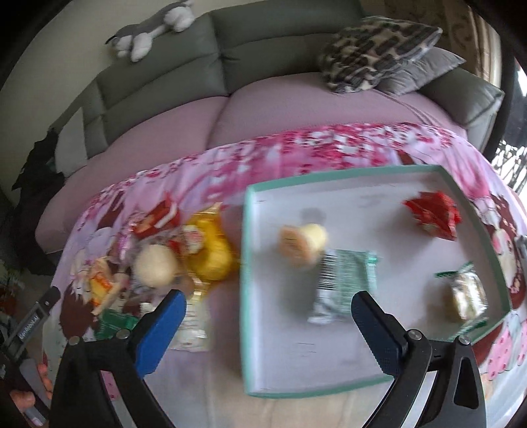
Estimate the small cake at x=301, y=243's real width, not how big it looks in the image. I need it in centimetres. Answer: 4.7 centimetres
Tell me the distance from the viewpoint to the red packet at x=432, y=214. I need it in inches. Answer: 6.1 inches
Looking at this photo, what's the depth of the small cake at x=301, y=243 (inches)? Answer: 7.0 inches
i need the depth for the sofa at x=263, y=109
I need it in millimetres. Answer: 455 millimetres
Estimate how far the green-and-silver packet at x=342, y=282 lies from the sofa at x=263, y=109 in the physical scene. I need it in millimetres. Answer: 474 millimetres
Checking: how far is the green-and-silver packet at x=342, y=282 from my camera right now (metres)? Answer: 0.158 metres
